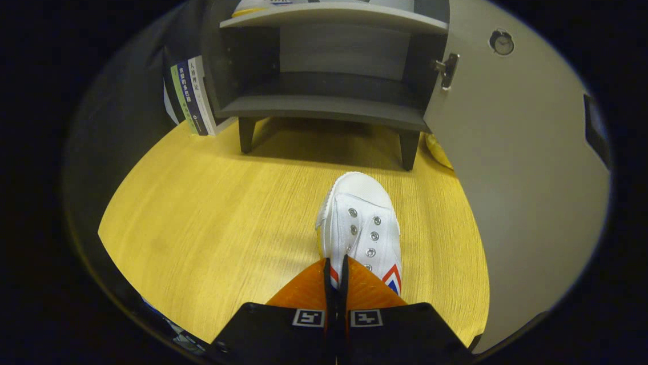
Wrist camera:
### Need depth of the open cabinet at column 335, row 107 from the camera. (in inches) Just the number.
10

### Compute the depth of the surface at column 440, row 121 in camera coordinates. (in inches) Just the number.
7

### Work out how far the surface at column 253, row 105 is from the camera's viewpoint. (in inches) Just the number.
10

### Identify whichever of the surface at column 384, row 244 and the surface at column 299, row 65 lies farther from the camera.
surface at column 299, row 65

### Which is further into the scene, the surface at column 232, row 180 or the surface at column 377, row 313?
surface at column 232, row 180

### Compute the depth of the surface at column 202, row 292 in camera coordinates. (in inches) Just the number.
7

